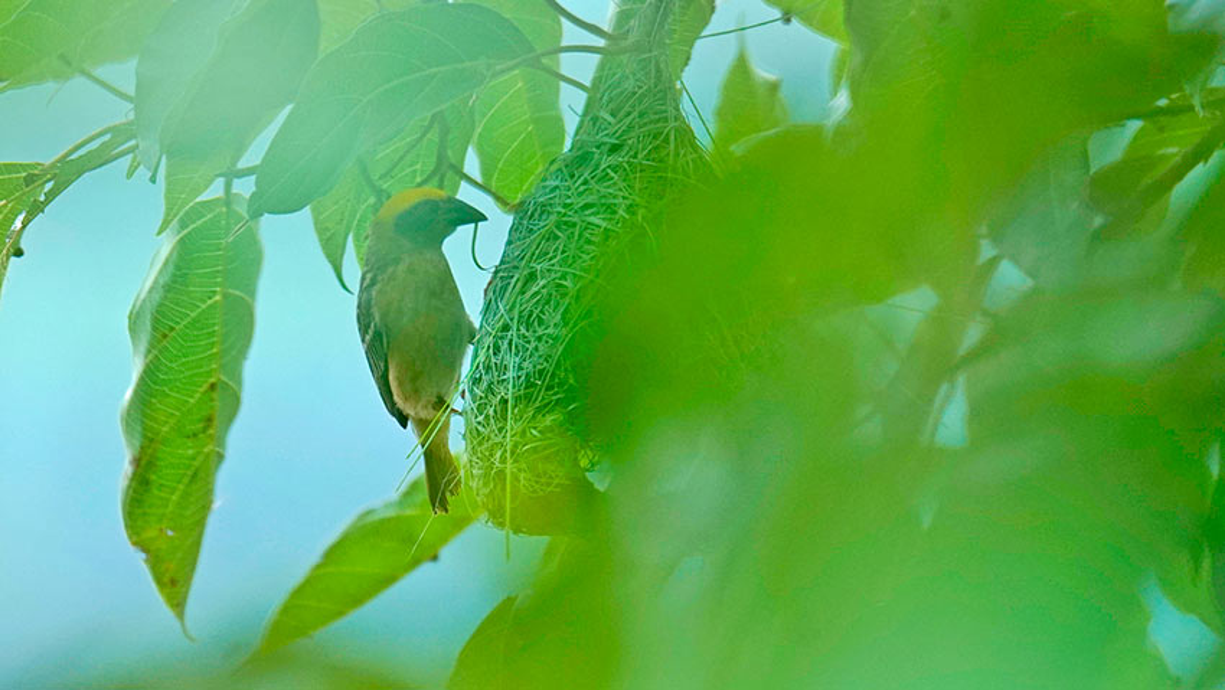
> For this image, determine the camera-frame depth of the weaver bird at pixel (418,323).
It's 70 cm away.
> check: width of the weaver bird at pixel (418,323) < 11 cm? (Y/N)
Y
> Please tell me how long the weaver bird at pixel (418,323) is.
I'd guess 14 cm.
